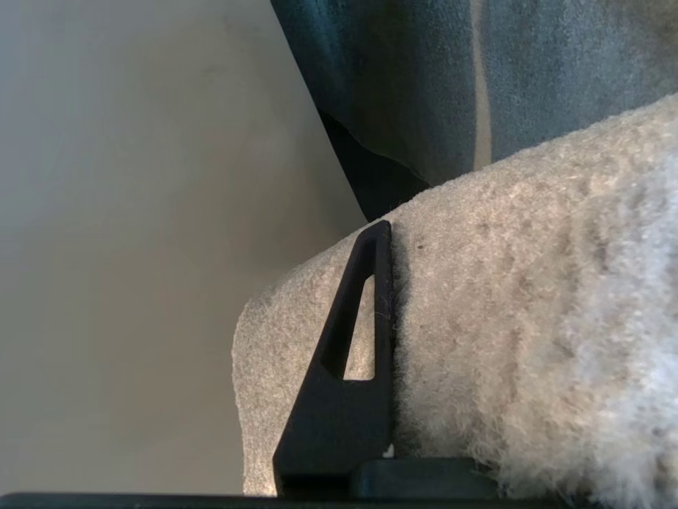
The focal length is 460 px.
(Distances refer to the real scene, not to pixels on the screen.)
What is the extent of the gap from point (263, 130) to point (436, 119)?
283 millimetres

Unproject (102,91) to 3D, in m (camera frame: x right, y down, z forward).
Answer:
(-0.095, -0.066, 0.193)

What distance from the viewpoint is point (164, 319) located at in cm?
26.1

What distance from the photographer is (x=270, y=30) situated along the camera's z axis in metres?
0.23

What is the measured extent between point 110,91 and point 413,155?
42.2cm

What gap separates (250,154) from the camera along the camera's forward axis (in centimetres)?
24.8

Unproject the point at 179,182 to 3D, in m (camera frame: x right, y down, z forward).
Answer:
(-0.077, -0.035, 0.230)

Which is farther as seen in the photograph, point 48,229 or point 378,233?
point 48,229

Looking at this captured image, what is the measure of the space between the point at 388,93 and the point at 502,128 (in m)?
0.14

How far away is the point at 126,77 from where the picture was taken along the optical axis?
0.642 ft

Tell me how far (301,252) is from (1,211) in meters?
0.16

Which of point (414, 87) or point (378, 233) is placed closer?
point (378, 233)

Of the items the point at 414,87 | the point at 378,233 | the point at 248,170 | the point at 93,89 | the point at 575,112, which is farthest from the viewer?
the point at 414,87

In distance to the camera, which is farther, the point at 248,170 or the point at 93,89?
the point at 248,170

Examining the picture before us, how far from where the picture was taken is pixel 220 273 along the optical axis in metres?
0.27

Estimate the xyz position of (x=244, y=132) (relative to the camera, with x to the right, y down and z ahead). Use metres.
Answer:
(-0.048, -0.063, 0.240)

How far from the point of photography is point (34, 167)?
0.628 ft

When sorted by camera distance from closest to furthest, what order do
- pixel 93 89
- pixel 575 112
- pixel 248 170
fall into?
pixel 93 89, pixel 248 170, pixel 575 112

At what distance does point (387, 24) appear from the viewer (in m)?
0.42

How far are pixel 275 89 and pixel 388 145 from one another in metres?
0.37

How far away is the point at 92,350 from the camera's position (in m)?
0.24

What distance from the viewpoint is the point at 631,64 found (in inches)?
11.13

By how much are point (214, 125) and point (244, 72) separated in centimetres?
3.0
